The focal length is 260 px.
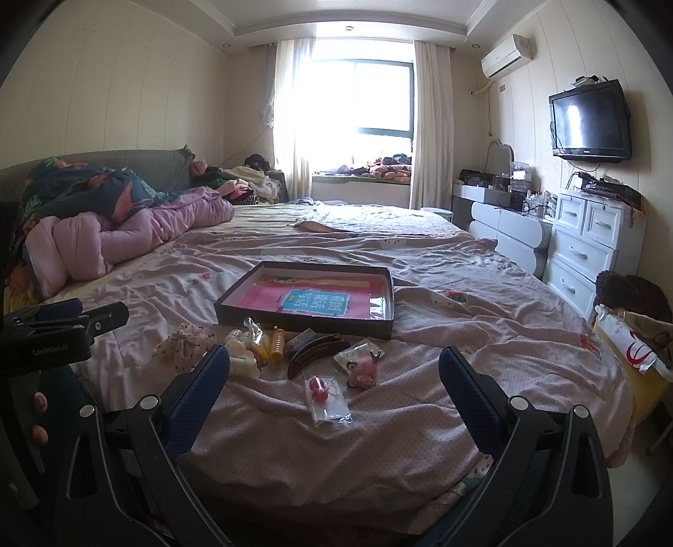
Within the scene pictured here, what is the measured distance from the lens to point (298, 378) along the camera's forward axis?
30.3 centimetres

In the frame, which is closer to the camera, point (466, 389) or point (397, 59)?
point (466, 389)

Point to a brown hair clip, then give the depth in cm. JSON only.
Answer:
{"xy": [316, 354], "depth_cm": 33.7}

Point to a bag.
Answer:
(631, 345)

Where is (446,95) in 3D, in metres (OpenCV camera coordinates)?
(1.355, -2.167, 2.315)

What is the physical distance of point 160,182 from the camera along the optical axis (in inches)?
67.40

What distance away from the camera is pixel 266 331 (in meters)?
0.402

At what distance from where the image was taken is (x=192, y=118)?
2.170 m

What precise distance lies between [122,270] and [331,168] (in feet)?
9.595

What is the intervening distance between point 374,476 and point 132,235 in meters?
1.038

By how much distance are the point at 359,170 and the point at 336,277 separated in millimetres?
2799

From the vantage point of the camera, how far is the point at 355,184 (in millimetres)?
2983

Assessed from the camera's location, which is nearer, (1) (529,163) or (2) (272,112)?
(1) (529,163)

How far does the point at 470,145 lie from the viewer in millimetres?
2549

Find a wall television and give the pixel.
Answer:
[589, 120]

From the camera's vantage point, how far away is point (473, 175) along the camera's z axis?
255.9 centimetres

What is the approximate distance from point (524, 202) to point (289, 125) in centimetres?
264.7

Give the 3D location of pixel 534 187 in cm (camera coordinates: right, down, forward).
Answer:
(172.5, -77.1, 162.4)

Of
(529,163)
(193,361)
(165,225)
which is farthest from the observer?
(529,163)

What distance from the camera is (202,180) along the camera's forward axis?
2.132 metres
